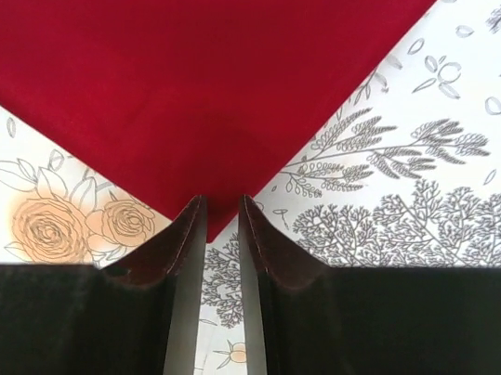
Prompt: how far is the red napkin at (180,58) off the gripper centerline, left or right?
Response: 0.6 in to the left

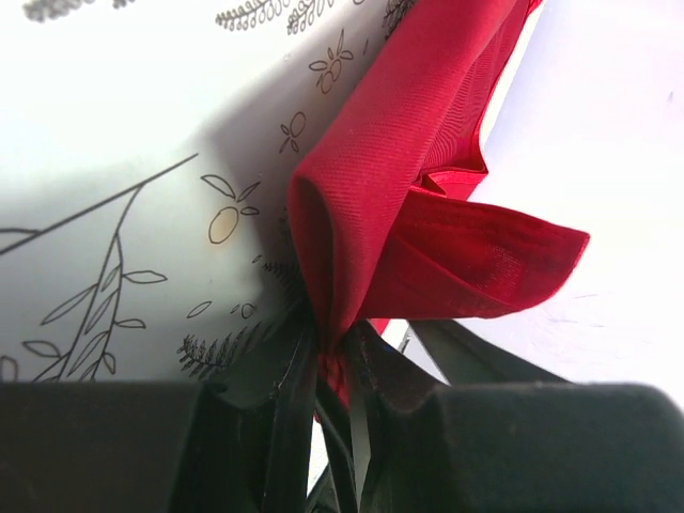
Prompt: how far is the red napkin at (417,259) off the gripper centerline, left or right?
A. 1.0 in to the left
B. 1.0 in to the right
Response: B

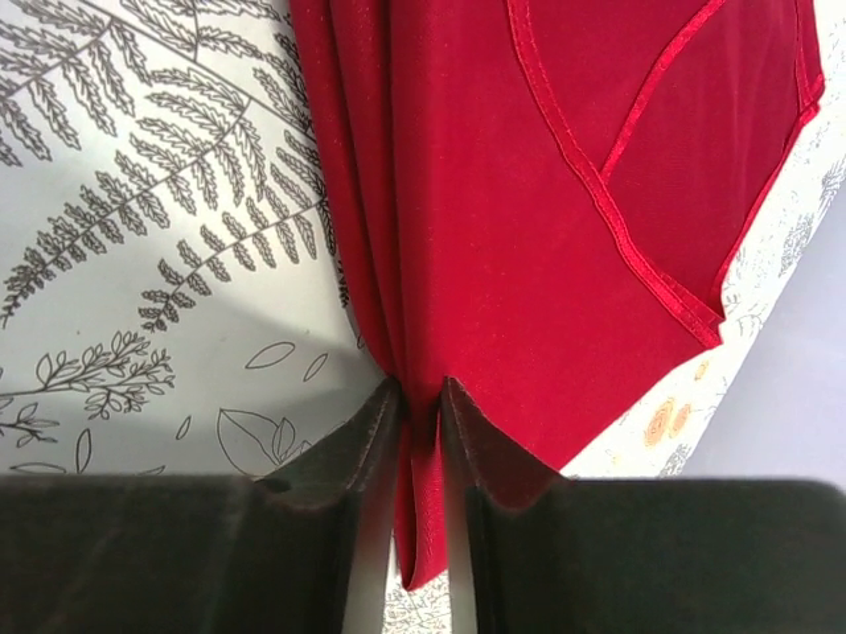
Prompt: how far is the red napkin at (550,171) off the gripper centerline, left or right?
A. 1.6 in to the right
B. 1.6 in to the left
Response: A

